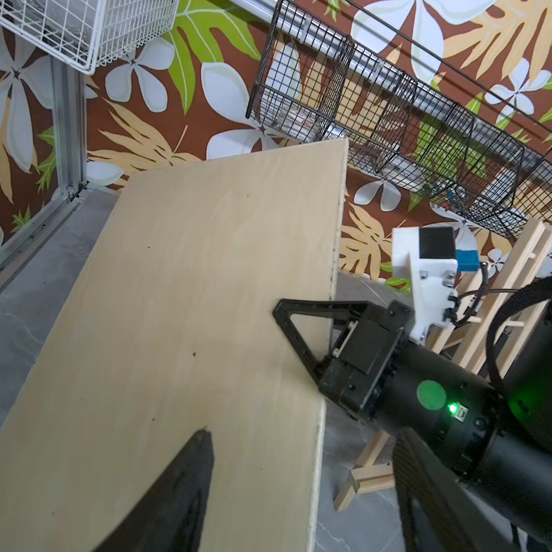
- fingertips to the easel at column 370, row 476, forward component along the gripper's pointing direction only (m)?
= 0.163
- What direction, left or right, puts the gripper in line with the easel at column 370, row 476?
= right
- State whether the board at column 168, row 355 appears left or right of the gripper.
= left
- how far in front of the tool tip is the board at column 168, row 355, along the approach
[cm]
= 14.3
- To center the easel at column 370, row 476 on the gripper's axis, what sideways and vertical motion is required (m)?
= 0.081 right / 0.279 down
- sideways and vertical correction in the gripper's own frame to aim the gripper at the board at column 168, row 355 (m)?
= 0.115 left / 0.090 down
